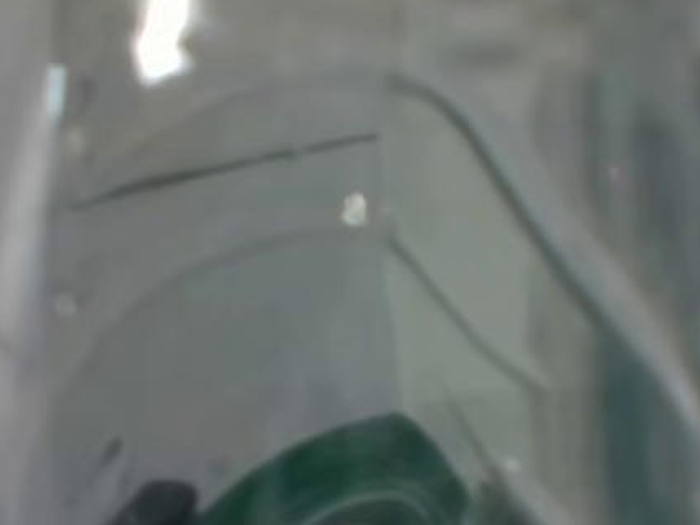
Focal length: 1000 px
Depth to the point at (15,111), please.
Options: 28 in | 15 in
15 in
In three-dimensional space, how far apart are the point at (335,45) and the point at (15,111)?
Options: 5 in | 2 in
5 in
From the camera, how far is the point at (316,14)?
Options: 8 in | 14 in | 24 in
14 in
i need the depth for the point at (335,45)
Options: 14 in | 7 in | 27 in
14 in
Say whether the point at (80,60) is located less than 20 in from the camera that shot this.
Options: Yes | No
Yes
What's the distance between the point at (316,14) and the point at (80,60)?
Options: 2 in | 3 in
3 in
